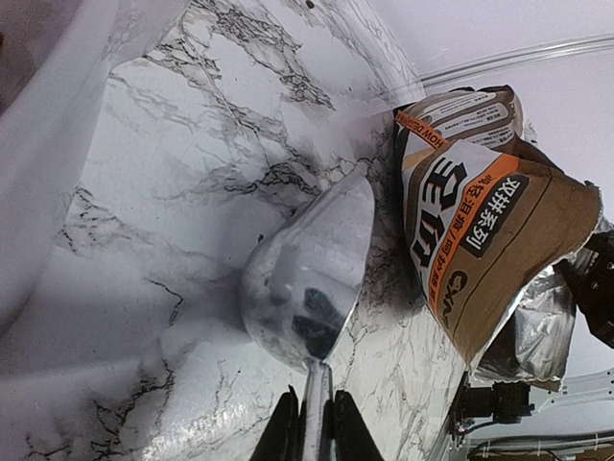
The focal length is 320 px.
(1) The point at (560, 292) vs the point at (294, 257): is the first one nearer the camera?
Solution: No.
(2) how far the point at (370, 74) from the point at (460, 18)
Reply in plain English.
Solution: A string stretched from the point at (370, 74) to the point at (460, 18) would measure 42.4 cm.
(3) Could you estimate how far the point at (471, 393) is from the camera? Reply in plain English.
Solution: Seen from the camera, the point at (471, 393) lies at a depth of 52.7 cm.
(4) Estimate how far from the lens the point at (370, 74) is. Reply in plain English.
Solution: The camera depth at the point at (370, 74) is 35.1 cm.
